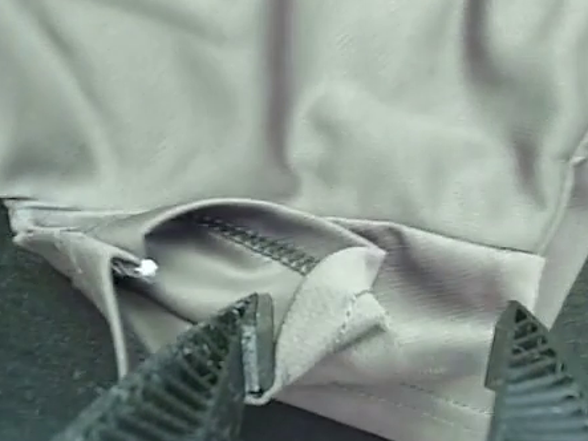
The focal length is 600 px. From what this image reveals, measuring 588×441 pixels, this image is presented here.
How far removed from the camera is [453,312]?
6.27 inches

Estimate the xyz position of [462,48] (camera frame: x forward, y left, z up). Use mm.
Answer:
(158, -44, 45)

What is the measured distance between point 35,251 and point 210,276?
0.06 m

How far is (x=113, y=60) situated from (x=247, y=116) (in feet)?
0.12

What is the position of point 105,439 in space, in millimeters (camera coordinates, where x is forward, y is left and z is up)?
(89, 28, -32)

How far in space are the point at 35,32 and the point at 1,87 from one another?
0.02 m

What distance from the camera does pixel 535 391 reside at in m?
0.10

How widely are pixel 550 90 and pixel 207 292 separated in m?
0.10

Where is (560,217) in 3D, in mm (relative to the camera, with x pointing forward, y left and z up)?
(163, -71, 1)

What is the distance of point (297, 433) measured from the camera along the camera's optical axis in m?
0.20

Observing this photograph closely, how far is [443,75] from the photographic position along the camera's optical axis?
0.16 m

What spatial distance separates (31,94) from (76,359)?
0.08m

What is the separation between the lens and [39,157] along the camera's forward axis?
160 mm

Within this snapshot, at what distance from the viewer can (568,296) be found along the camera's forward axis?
0.19 meters

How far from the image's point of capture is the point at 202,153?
16.1cm

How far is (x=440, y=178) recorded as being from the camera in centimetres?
15.8

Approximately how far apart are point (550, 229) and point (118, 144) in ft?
0.39

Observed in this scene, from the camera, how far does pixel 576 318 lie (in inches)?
7.41
